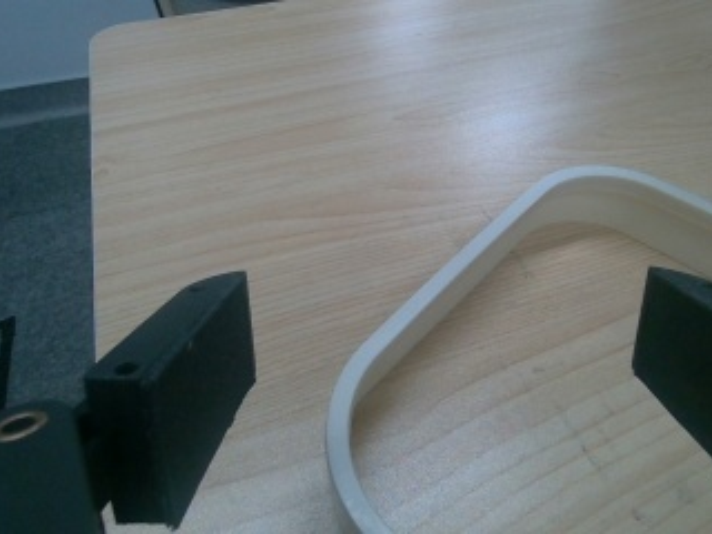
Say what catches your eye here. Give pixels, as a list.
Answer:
- white loop-shaped bar (497, 252)

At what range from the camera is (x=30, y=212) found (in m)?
1.121

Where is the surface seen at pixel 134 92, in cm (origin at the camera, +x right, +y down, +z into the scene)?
(-13.2, -10.5, 30.1)

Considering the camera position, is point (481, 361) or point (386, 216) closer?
point (481, 361)

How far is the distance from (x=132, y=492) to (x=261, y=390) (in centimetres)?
10.4

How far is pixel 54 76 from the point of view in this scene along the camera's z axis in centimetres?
131.7

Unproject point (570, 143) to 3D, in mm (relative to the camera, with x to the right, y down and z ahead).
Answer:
(119, -68, 258)

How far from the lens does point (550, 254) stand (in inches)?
8.15

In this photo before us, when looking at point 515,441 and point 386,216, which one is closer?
point 515,441

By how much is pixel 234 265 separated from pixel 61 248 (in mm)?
1010

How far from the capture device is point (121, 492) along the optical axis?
2.74 inches

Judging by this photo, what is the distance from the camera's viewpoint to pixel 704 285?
0.268 feet

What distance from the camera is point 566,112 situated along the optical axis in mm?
276

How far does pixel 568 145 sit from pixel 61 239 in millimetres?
1094

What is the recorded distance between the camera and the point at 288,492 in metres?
0.150

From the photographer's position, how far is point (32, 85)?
130.9 centimetres

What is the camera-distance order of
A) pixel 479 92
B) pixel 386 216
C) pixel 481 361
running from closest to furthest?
pixel 481 361 → pixel 386 216 → pixel 479 92

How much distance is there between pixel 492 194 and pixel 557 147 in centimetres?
5.6
